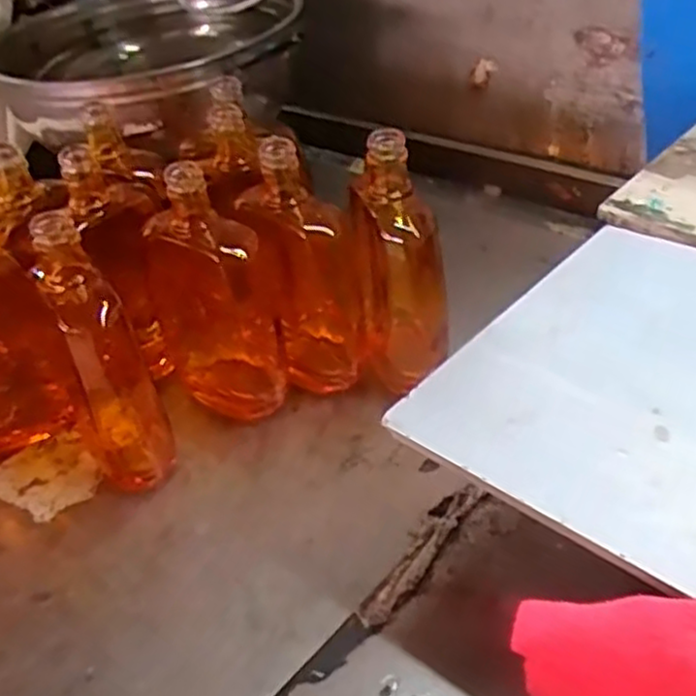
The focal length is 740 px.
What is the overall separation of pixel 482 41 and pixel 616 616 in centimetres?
62.0

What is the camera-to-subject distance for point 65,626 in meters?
0.440

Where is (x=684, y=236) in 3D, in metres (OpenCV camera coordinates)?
(0.217, -0.072, 0.476)

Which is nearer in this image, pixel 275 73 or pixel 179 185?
pixel 179 185

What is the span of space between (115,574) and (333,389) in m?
0.205

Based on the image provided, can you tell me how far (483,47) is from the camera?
748mm

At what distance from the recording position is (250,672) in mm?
408

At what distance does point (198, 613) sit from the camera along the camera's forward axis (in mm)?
437

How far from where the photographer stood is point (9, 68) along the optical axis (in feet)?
2.340

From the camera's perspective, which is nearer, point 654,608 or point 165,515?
point 654,608

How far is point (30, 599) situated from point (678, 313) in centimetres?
42.0

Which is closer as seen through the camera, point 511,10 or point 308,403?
point 308,403

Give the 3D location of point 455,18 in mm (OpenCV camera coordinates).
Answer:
(108, -332, 744)

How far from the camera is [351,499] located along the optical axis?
502 mm

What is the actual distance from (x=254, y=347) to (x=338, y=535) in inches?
6.26

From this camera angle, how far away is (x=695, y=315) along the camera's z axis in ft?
1.361

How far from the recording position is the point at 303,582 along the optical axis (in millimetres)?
451

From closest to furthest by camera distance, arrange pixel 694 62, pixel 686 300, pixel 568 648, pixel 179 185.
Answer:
pixel 568 648 < pixel 686 300 < pixel 179 185 < pixel 694 62

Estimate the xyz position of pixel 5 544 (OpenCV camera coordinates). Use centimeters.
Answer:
(-23.0, 13.1, 49.4)

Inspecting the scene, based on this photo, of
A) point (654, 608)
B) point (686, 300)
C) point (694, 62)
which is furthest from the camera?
point (694, 62)

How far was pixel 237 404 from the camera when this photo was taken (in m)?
0.565

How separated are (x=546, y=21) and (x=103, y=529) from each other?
1.930ft

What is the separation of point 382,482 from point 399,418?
14.4 cm
